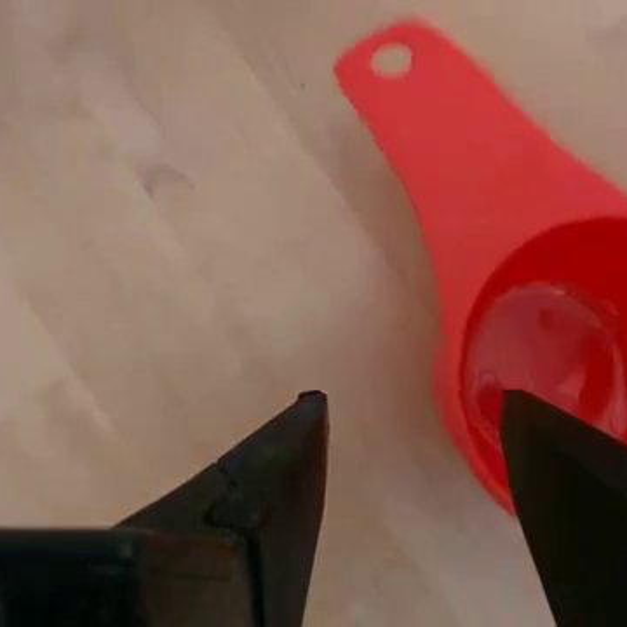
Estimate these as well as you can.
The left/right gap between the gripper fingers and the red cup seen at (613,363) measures 59 millimetres to the right.
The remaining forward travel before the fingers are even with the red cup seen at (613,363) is 43 millimetres.
